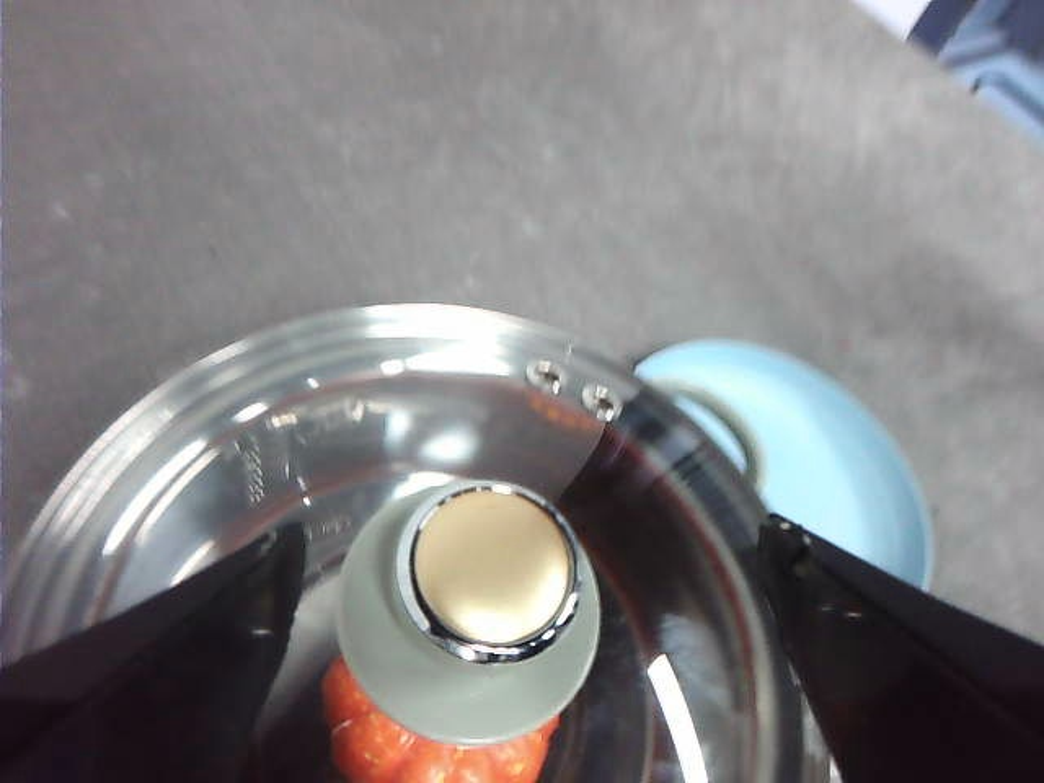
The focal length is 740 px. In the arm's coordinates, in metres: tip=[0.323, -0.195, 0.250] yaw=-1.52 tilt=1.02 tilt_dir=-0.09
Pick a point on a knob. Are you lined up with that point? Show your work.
Knob: at (490, 570)
Going straight down, the gripper lands at: (488, 636)
Offset right in the picture ≈ 0.000 m
Offset up in the picture ≈ 0.015 m
Picture right, in the arm's axes = (cos(yaw), sin(yaw)) = (cos(-1.52), sin(-1.52)) = (0.051, -0.999)
Picture up, in the arm's axes = (-sin(yaw), cos(yaw)) = (0.999, 0.051)
Move = offset right * picture right + offset up * picture up = 0.000 * (0.051, -0.999) + 0.015 * (0.999, 0.051) = (0.015, 0.001) m
Target = tip + move = (0.323, -0.195) + (0.015, 0.001) = (0.338, -0.194) m
Distance to move = sqrt(0.015^2 + 0.001^2) = 0.015 m
Lined up (within 0.02 m)? 0.015 < 0.02, so yes
